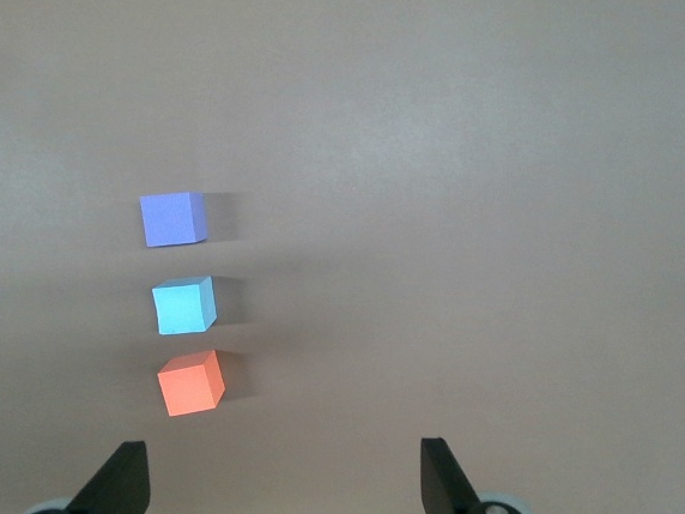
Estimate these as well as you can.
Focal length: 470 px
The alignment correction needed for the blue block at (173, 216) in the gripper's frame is 154 mm left and 88 mm up.
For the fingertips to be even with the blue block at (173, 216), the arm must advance 399 mm.
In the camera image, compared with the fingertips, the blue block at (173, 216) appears higher.
